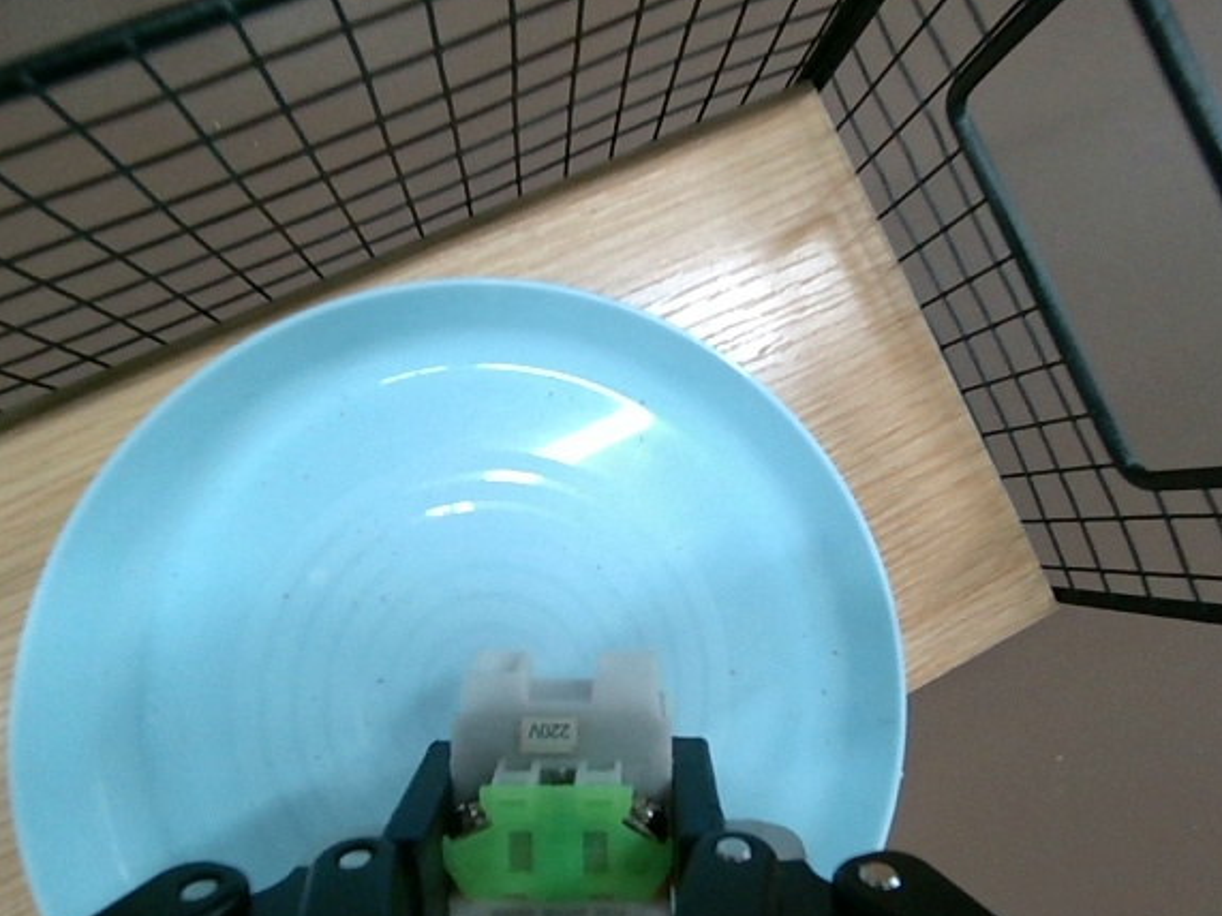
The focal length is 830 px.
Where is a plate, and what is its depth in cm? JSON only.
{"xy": [426, 474], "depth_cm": 19.4}
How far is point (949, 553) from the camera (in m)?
0.21
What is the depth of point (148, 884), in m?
0.11
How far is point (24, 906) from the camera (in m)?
0.18
